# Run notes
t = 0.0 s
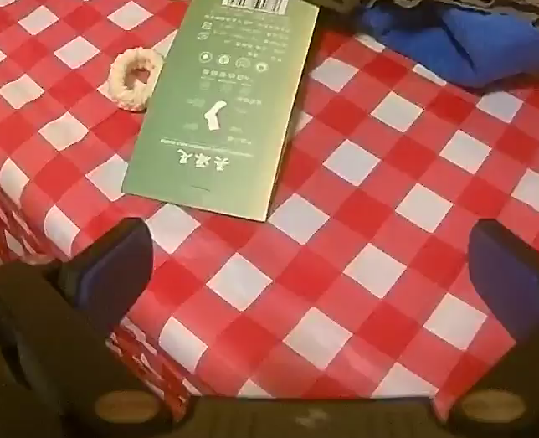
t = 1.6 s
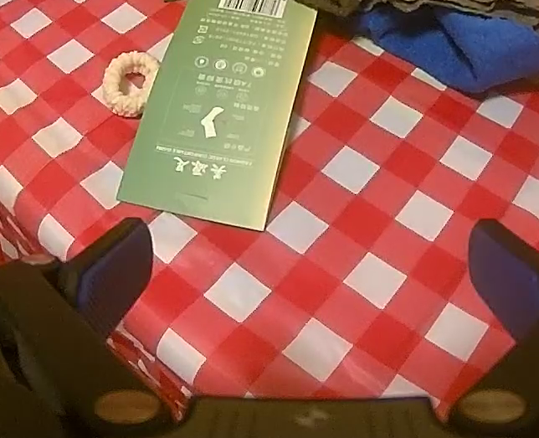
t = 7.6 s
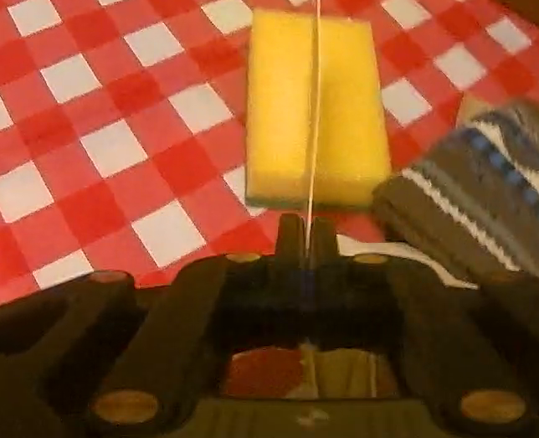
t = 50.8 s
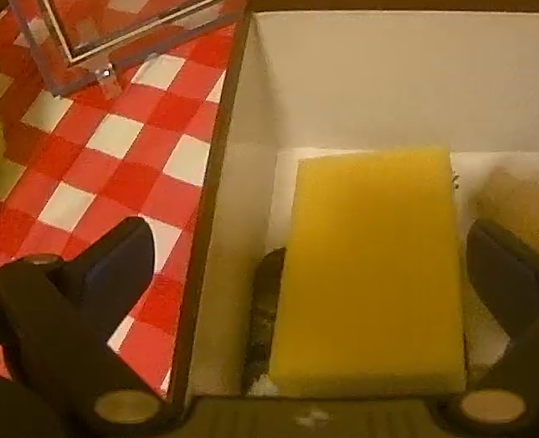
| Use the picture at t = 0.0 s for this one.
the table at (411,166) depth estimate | 15.5 inches |
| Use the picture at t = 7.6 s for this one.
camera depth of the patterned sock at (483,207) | 10.8 inches |
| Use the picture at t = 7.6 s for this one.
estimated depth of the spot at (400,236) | 11.6 inches |
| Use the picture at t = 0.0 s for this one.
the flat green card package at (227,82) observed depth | 15.8 inches |
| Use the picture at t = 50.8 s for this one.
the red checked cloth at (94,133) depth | 14.4 inches |
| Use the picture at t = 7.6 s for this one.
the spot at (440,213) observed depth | 10.9 inches |
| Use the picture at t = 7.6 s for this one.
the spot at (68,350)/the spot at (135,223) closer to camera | the spot at (68,350) |
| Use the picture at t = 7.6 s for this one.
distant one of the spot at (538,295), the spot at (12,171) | the spot at (12,171) |
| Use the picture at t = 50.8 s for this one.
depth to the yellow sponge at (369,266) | 9.5 inches |
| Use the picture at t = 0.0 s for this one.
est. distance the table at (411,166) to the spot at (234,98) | 4.8 inches |
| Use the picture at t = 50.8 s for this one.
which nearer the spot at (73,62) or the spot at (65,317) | the spot at (65,317) |
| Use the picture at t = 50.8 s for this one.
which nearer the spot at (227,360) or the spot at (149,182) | the spot at (227,360) |
